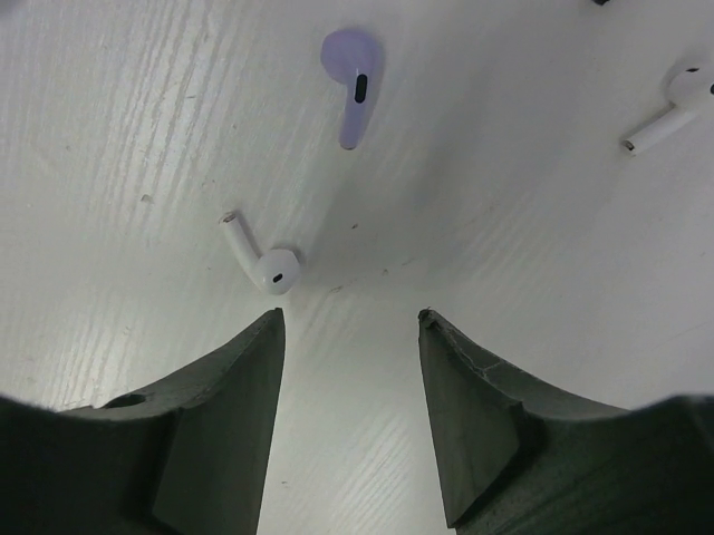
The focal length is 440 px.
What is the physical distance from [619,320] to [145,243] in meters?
0.182

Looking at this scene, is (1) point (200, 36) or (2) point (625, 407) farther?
(2) point (625, 407)

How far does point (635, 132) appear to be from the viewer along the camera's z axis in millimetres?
141

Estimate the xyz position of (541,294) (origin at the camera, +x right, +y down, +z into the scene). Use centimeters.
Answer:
(7.1, 1.0, 16.6)

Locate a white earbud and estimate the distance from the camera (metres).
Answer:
(268, 263), 0.154 metres

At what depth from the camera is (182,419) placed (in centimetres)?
6.1

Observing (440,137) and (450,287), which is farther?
(450,287)

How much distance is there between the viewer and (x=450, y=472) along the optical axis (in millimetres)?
102

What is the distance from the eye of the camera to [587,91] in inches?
5.33

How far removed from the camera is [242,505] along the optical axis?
9.2cm

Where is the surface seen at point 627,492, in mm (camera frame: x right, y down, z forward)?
(26, 22, 42)

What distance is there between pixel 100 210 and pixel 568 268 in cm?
16.6

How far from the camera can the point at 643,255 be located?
0.527 ft

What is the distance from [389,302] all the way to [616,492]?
122mm

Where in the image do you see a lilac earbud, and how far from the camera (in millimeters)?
(351, 84), 121 millimeters

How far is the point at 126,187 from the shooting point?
141 millimetres

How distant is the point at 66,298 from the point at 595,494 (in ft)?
0.564

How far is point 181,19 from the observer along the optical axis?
122 millimetres

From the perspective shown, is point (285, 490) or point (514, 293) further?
point (285, 490)
